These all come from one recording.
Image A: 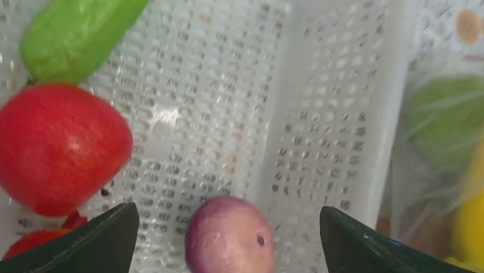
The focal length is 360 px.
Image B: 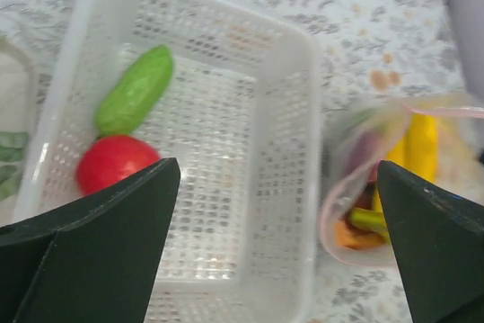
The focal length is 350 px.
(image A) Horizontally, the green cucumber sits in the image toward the left.
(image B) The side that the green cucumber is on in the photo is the left.
